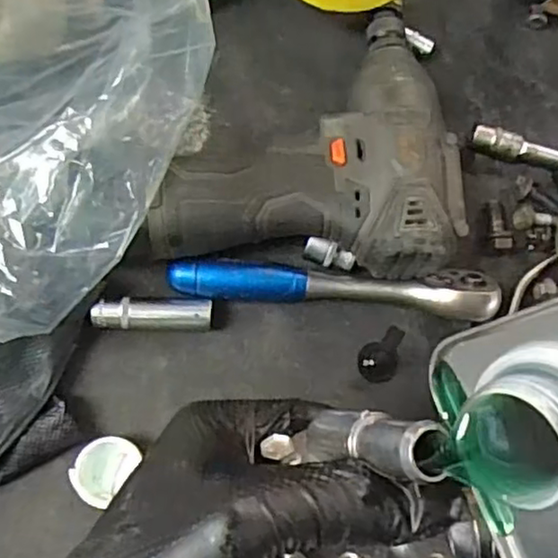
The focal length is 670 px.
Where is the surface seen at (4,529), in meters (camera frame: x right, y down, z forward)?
(-0.142, 0.130, 0.349)

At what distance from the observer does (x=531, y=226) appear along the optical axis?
385 mm

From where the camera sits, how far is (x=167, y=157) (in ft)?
1.073

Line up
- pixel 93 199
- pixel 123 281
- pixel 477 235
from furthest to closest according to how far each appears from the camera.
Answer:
pixel 477 235 > pixel 123 281 > pixel 93 199

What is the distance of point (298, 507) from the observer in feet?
0.619

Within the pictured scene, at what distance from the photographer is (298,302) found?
375 mm

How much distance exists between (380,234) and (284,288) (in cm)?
6.2

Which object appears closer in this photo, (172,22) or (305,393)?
(172,22)

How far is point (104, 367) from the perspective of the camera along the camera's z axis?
1.197 ft

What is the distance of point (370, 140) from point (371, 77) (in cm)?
3.7

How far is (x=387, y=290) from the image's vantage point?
364 millimetres

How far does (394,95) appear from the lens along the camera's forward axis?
0.353 metres

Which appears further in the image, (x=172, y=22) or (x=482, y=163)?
(x=482, y=163)

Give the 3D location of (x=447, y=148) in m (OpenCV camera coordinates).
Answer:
(0.089, -0.069, 0.352)

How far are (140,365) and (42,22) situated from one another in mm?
184

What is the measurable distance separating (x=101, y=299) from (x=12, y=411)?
72 millimetres

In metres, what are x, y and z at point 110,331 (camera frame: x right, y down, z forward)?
(-0.091, 0.028, 0.362)

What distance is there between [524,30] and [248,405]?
31.1 cm

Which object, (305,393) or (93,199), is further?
(305,393)

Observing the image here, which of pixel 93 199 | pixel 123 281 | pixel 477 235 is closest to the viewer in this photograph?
pixel 93 199

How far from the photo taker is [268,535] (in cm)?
18.6

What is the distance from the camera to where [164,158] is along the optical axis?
32.6cm

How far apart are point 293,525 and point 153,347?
194 millimetres
